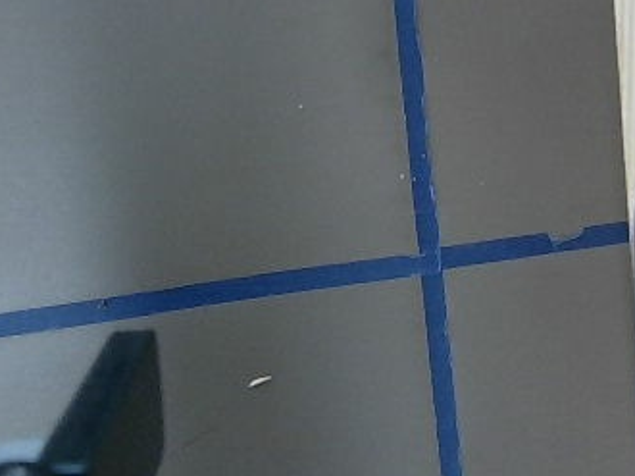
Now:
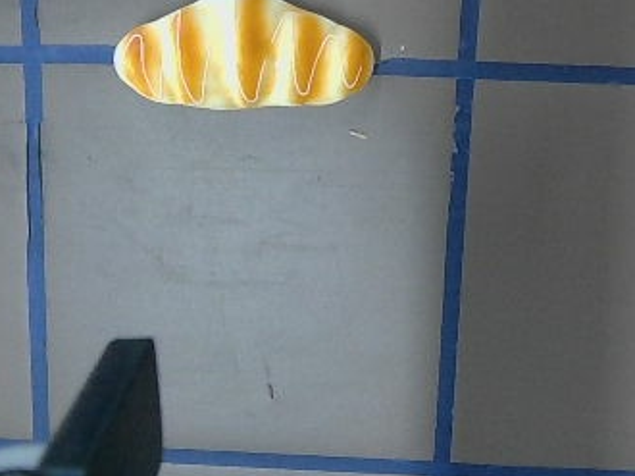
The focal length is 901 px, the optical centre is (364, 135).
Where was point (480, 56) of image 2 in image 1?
out of view
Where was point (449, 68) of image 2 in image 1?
out of view
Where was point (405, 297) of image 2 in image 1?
out of view
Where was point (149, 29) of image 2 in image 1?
out of view
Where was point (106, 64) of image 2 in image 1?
out of view
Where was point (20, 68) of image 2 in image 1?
out of view
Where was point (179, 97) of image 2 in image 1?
out of view
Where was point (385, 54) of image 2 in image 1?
out of view
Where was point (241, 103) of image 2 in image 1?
out of view
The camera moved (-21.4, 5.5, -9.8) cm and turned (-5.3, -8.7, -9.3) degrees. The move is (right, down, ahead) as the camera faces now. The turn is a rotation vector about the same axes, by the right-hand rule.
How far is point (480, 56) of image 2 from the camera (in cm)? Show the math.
Match in image 1: out of view, so can't triangulate
Depth by eye: about 49.2 cm
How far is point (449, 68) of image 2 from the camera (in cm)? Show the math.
Match in image 1: out of view, so can't triangulate
Depth by eye: about 49.4 cm
